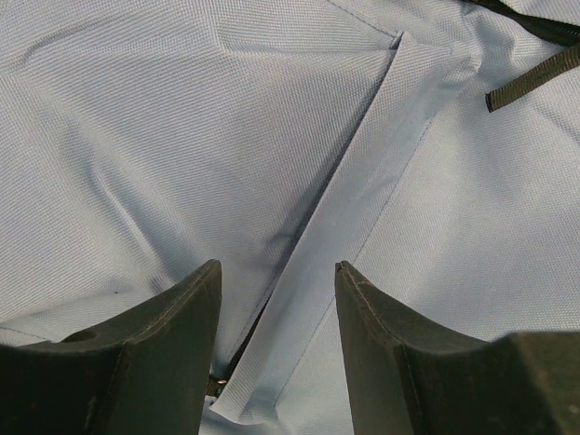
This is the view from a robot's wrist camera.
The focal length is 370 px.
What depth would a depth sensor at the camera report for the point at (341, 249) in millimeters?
185mm
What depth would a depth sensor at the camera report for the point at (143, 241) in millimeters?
163mm
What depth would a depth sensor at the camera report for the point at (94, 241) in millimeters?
159mm
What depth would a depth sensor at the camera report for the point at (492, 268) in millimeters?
196mm
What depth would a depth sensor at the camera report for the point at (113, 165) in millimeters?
157mm
